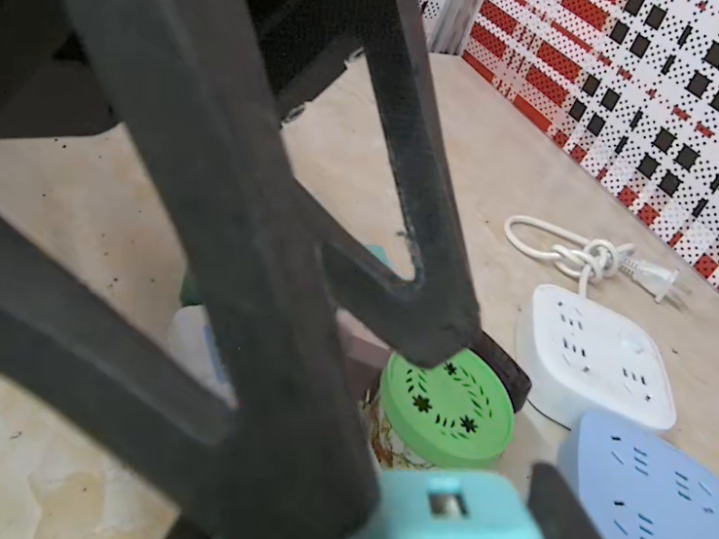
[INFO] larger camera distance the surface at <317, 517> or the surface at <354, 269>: the surface at <354, 269>
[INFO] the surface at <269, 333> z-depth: 6.6 cm
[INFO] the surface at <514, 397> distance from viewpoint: 36.7 cm
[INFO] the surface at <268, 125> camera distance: 6.5 cm
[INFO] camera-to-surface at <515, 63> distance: 85.5 cm
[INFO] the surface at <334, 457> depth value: 6.8 cm
